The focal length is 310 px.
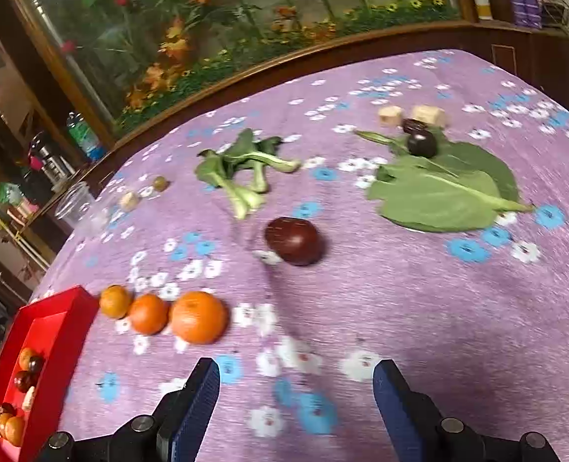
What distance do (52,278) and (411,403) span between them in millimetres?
578

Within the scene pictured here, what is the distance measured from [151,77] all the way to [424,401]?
1519mm

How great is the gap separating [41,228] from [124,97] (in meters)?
1.19

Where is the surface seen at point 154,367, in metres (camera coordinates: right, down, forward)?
(-0.099, 0.098, 0.195)

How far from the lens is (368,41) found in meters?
1.02

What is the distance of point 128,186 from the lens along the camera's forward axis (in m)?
0.56

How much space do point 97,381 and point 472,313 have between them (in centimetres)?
29.2

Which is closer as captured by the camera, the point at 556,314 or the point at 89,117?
the point at 556,314

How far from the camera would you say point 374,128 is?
0.33 meters

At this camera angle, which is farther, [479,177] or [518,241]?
[479,177]

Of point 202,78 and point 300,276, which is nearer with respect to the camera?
point 300,276

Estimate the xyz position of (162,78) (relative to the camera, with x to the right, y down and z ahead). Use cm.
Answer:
(-55.7, -72.6, 120.6)

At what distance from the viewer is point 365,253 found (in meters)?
0.20

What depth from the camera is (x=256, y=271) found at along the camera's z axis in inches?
8.34

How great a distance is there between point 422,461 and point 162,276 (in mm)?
270

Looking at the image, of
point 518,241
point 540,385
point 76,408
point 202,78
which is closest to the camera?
point 540,385

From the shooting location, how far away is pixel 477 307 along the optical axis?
0.14 m

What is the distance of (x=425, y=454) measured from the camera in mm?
54

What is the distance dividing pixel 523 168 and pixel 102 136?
65.96 inches

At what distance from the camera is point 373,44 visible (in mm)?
1030

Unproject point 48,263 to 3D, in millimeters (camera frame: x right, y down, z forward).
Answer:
(-1756, 147, 1757)

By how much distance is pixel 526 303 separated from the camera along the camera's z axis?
0.412 feet

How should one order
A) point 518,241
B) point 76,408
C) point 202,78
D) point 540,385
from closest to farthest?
point 540,385, point 518,241, point 76,408, point 202,78
